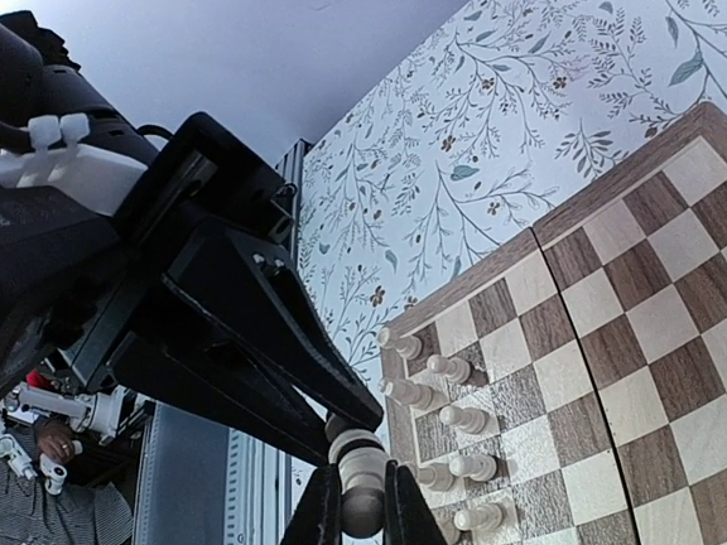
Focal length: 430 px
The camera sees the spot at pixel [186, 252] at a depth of eleven centimetres.
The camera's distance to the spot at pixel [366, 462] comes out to nine centimetres.
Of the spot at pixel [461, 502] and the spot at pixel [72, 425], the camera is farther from the spot at pixel [72, 425].
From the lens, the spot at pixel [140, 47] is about fifty-five centimetres away.
